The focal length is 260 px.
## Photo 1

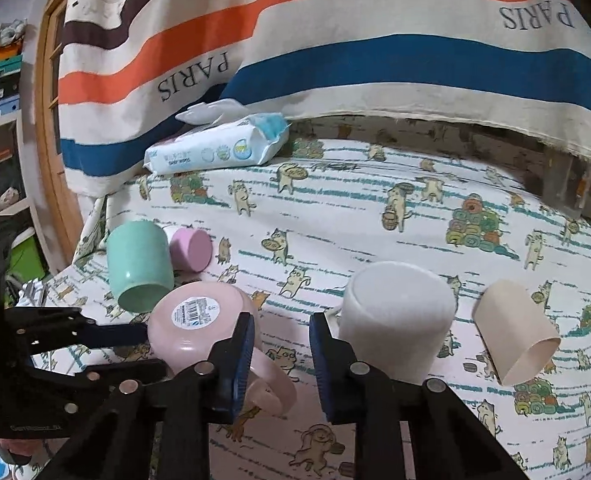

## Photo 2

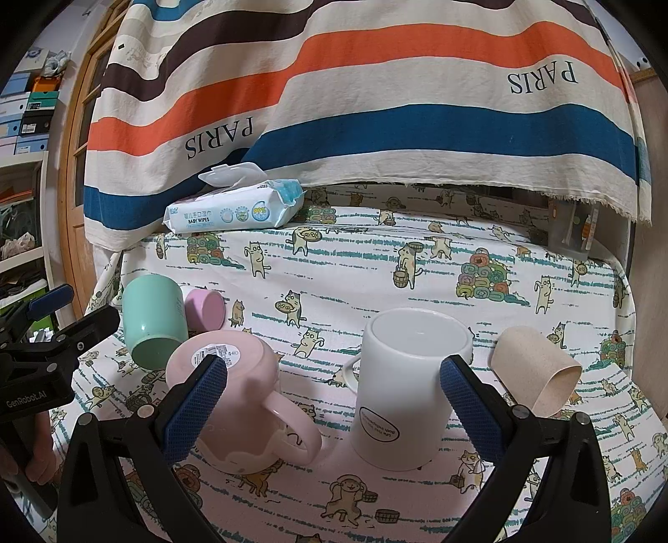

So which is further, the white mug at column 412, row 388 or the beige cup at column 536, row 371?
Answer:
beige cup
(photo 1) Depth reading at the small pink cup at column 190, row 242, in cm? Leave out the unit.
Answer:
34.1
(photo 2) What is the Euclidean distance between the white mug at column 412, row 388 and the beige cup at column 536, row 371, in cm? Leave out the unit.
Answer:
16.5
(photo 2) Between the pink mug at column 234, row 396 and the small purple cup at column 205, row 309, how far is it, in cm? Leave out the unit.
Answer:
23.8
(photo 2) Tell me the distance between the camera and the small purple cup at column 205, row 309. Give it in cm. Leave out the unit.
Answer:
33.0
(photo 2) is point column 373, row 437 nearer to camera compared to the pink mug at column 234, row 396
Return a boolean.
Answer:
false
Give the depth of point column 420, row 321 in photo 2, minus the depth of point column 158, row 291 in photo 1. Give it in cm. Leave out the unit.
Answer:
-9.1
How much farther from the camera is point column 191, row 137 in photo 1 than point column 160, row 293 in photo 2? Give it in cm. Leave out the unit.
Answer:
5.8
